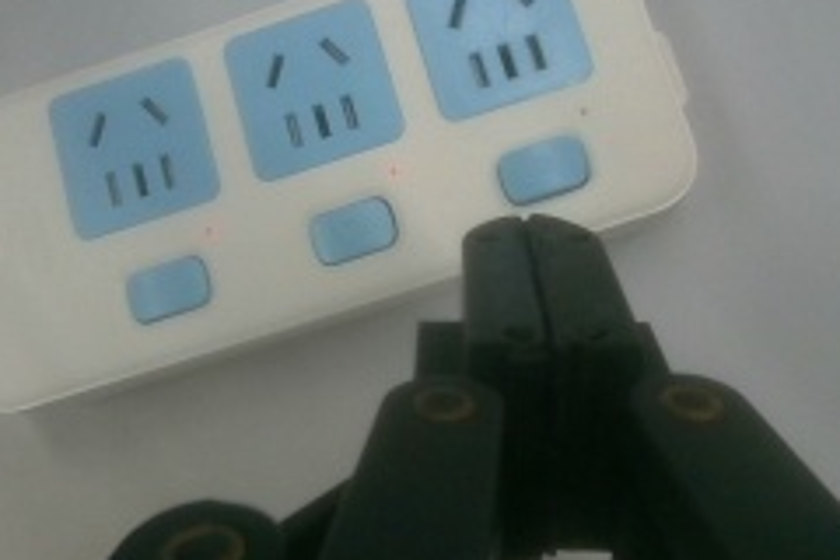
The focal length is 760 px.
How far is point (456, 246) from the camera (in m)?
0.16
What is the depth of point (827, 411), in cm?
17.8
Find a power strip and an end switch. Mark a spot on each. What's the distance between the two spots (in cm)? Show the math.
Power strip: at (313, 159), depth ≈ 16.3 cm
End switch: at (544, 169), depth ≈ 15.9 cm
Offset in the image plane ≈ 4.9 cm
Depth offset = 16.3 − 15.9 = 0.4 cm
Straight-line distance = √(offset in the image plane² + depth offset²) = √(4.9² + 0.4²) = 4.9 cm
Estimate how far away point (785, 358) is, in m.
0.18
